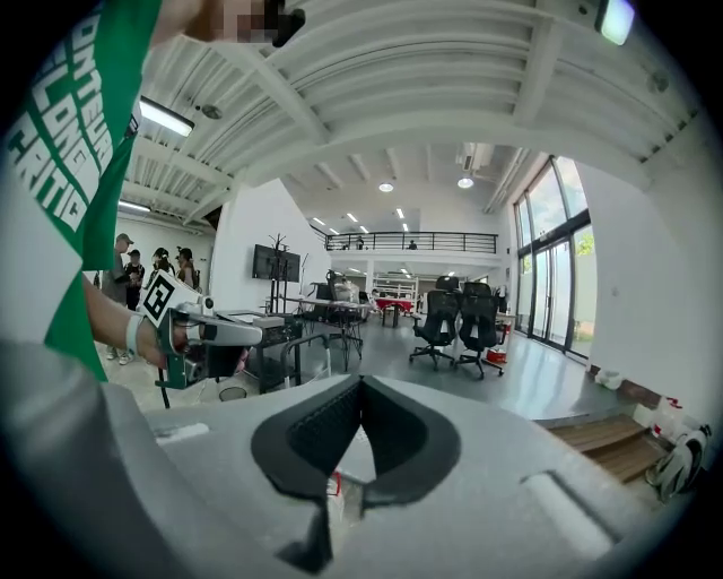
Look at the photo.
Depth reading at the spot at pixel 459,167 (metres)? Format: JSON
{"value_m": 4.92}
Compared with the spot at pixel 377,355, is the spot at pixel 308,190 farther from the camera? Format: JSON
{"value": true}
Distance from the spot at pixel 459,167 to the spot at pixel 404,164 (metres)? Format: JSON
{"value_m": 2.02}
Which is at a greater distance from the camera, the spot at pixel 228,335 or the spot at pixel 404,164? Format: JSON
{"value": "spot at pixel 404,164"}
